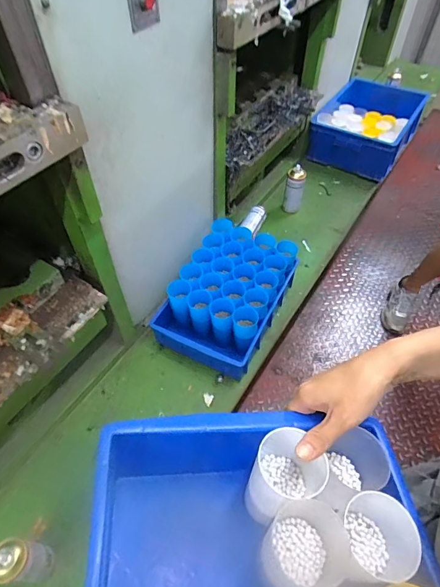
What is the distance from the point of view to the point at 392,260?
1.710 m

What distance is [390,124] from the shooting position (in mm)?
1384

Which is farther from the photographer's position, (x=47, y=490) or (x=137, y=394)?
(x=137, y=394)

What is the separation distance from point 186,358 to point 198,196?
440 mm

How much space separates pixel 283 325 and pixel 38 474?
685 millimetres

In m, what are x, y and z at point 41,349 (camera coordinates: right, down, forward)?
(-0.320, 0.099, 0.683)

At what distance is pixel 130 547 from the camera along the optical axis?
0.361 m

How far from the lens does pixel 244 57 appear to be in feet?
3.721

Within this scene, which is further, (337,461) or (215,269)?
(215,269)

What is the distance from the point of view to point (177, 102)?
80.1cm

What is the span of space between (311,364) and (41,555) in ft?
3.314

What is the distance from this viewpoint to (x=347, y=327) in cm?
151.4

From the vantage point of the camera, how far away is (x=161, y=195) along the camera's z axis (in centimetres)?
97.6

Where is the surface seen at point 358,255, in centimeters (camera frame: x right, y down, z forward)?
(63.7, -17.7, 173.3)

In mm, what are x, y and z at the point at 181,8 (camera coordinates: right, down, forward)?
(-67, -504, 667)

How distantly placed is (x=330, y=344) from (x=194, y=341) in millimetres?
737

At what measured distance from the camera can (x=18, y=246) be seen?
0.812 metres

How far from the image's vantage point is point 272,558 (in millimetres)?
334

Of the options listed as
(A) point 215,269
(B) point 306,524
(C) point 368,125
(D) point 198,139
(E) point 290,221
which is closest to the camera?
(B) point 306,524

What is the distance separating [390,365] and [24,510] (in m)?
0.811

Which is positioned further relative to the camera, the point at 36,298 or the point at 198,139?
the point at 198,139

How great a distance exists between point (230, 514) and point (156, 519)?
0.075m

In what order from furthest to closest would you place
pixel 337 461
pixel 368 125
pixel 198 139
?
pixel 368 125
pixel 198 139
pixel 337 461
